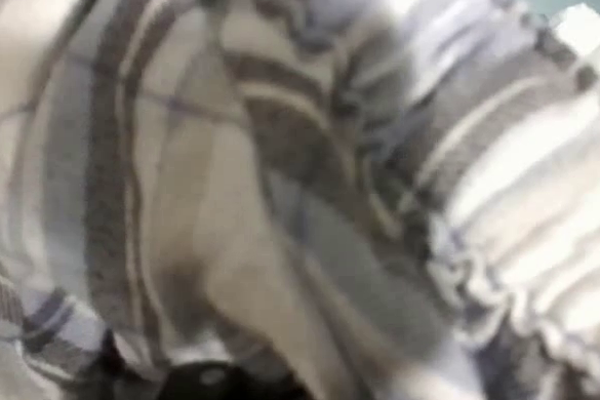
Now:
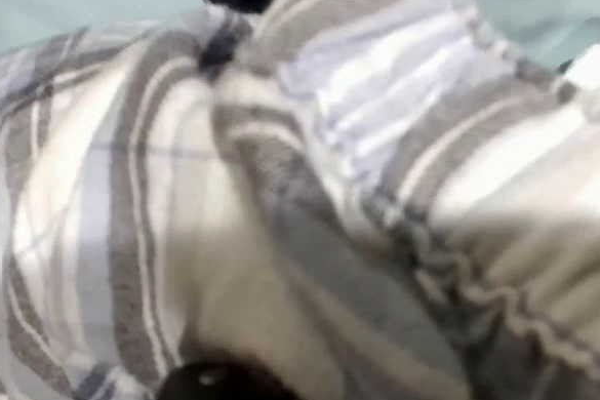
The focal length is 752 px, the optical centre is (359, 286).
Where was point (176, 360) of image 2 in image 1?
moved
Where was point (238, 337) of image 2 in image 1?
moved
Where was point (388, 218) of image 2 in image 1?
moved
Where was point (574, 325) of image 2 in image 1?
moved
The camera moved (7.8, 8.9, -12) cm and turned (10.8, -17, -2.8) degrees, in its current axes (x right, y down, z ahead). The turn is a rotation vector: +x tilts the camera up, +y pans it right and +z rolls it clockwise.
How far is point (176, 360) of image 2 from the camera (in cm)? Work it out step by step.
Match in image 1: it moved, so can't triangulate
Depth by eye ≈ 12.3 cm
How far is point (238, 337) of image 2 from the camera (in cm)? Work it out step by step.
Match in image 1: it moved, so can't triangulate
Depth by eye ≈ 11.2 cm
